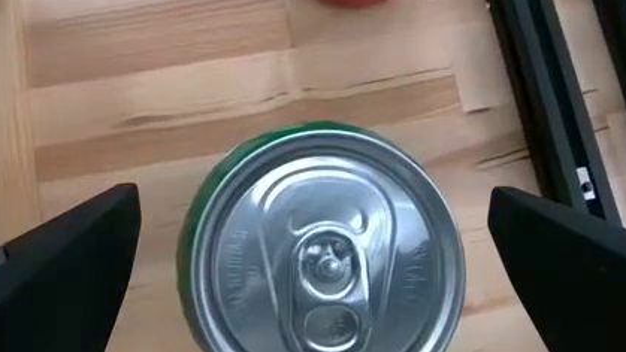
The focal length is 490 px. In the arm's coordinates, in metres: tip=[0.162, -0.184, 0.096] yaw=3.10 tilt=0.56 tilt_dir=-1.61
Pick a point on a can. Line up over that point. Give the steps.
Can: at (320, 260)
Going straight down, the gripper lands at: (328, 201)
Error right in the picture ≈ -0.002 m
Error up in the picture ≈ -0.012 m
Picture right, in the arm's axes = (cos(yaw), sin(yaw)) = (cos(3.10), sin(3.10)) = (-0.999, 0.042)
Picture up, in the arm's axes = (-sin(yaw), cos(yaw)) = (-0.042, -0.999)
Move = error right × picture right + error up × picture up = -0.002 × (-0.999, 0.042) + (-0.012) × (-0.042, -0.999) = (0.003, 0.012) m
New position = tip + move = (0.162, -0.184) + (0.003, 0.012) = (0.165, -0.172) m
Length of the move = √(0.003² + 0.012²) = 0.012 m
Already lined up (within 0.02 m)? 0.012 < 0.02, so yes
